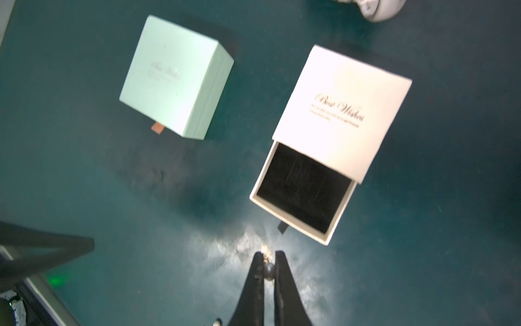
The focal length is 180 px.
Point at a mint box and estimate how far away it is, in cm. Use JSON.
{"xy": [181, 63], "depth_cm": 18.7}
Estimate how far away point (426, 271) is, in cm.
16.2
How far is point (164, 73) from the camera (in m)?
0.192
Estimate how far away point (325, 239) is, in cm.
15.6
